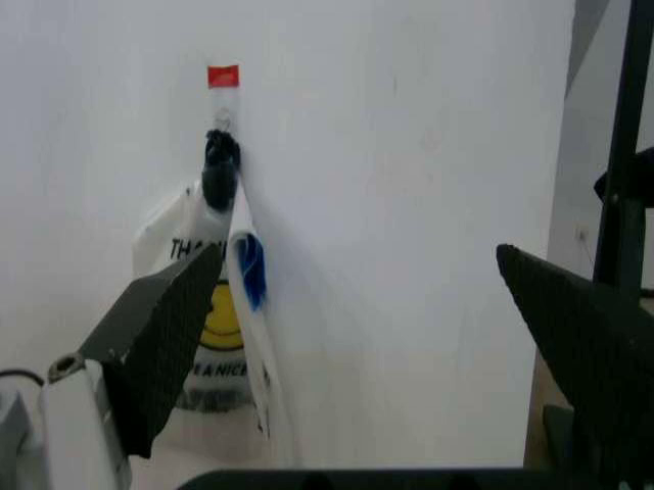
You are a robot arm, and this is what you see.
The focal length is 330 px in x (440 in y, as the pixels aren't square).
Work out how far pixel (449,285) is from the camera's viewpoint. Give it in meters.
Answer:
0.532 m
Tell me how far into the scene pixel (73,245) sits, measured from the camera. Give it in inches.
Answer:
22.5 in
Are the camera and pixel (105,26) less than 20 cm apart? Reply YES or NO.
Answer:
NO
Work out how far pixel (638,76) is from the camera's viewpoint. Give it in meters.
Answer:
0.852 m
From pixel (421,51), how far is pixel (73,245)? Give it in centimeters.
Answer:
62.6 cm
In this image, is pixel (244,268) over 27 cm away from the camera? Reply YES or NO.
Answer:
YES
